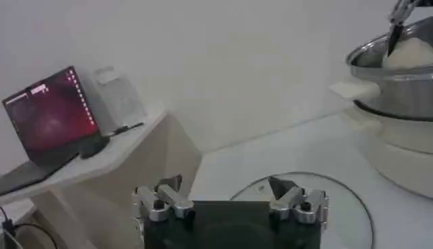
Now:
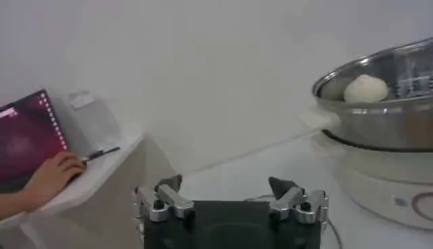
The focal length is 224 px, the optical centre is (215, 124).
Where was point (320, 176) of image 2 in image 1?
[348, 154]
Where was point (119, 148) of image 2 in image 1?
[142, 124]
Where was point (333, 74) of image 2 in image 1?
[371, 44]
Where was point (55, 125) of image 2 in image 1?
[83, 101]
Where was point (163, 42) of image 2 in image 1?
[186, 16]
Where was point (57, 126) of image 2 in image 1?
[85, 102]
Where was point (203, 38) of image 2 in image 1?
[228, 11]
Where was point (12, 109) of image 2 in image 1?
[44, 85]
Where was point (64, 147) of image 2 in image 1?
[91, 122]
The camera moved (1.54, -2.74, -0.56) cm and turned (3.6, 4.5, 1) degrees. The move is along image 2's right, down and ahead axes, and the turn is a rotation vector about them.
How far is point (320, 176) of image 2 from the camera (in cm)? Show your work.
Same point in image 1: (348, 154)
Lens distortion: small
Without the rotation = (348, 154) rotated by (-3.6, -4.5, -1) degrees = (327, 165)
Parallax in y = 165 - 176 = -11 px
Pixels from centre = 165 - 124 = 41 px
Depth = (focal length · move down - pixels from centre · move ahead) / parallax = (224 · (-2.74) - 41 · (-0.56)) / (-11) = (-613.76 - (-22.96)) / (-11) = -590.8 / (-11) = 53.7 cm
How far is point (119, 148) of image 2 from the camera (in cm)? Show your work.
Same point in image 1: (142, 124)
Lens distortion: small
Without the rotation = (142, 124) rotated by (-3.6, -4.5, -1) degrees = (122, 140)
Parallax in y = 140 - 148 = -8 px, too small to triangulate
Depth ≈ 67.8 cm
